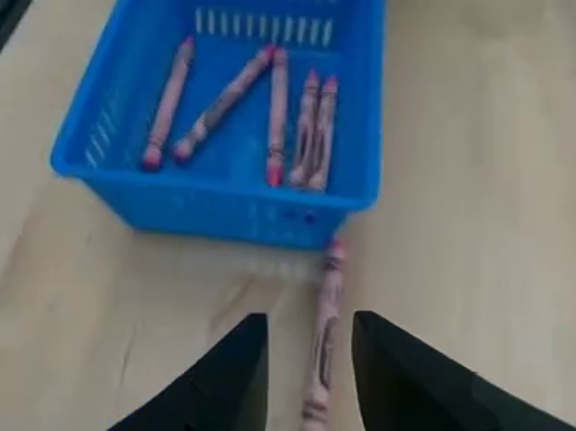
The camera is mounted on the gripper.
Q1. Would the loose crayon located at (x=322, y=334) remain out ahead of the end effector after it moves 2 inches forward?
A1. Yes

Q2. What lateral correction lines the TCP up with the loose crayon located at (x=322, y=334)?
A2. 0.4 inches right

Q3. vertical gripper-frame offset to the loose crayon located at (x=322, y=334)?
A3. 2.0 inches down

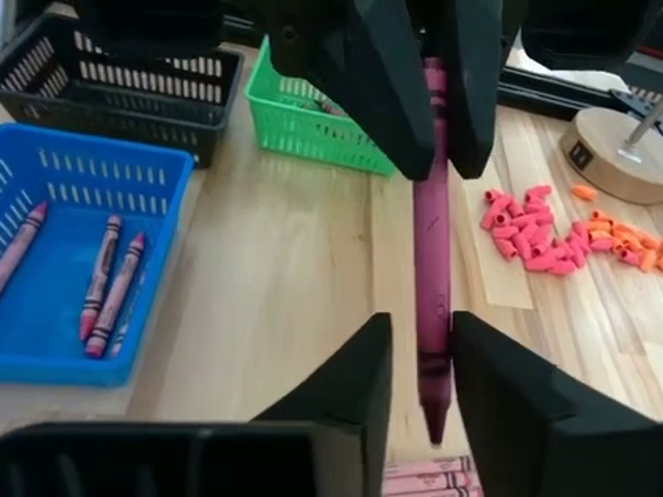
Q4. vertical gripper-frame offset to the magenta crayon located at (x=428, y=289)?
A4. 0.5 inches up

